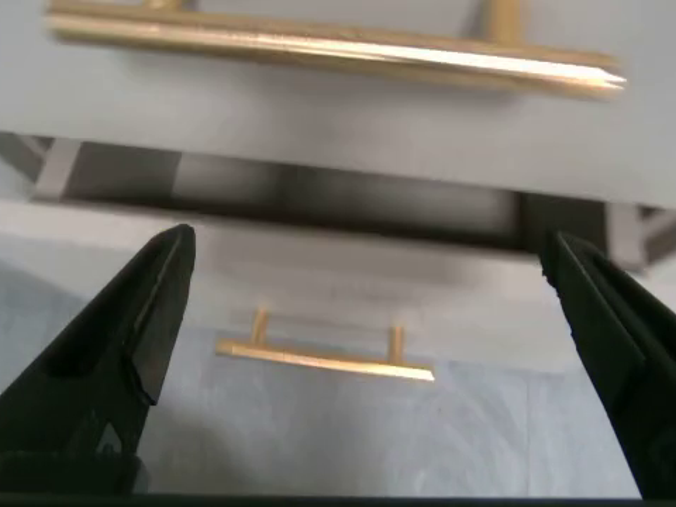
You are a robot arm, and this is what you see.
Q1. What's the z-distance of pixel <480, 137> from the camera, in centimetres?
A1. 20.0 centimeters

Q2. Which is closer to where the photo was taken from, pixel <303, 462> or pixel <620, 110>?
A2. pixel <620, 110>

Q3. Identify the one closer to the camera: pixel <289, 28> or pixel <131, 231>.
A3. pixel <289, 28>

